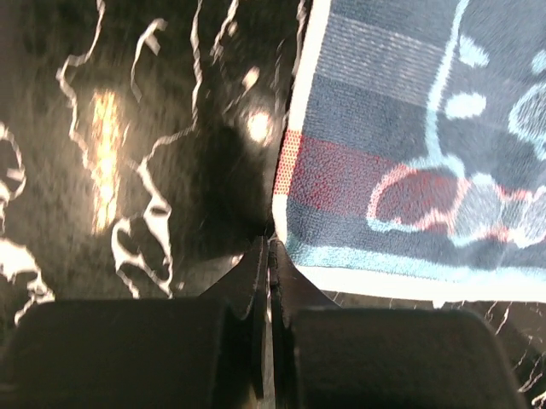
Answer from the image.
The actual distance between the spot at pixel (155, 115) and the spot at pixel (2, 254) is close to 8.4 cm.
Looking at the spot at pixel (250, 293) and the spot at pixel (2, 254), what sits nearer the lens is the spot at pixel (250, 293).
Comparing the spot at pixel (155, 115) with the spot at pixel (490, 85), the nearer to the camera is the spot at pixel (155, 115).
